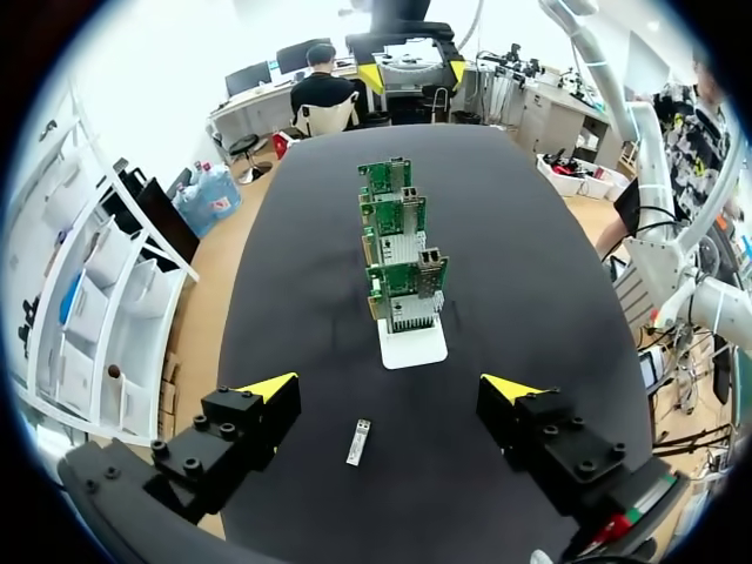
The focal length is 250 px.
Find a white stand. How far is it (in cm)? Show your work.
Location: (411, 343)
Edges: (380, 345), (444, 336)
Size in pixels = √((444 - 380)² + (345 - 336)²) = 65 px
True size ≈ 8.1 cm
Depth = focal length × true size / size in pixels = 250 × 8.1 / 65 = 31.2 cm
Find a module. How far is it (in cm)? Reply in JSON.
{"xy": [358, 442], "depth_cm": 23.8}
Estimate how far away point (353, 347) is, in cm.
30.8
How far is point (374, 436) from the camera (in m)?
0.247
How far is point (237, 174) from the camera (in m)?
2.087
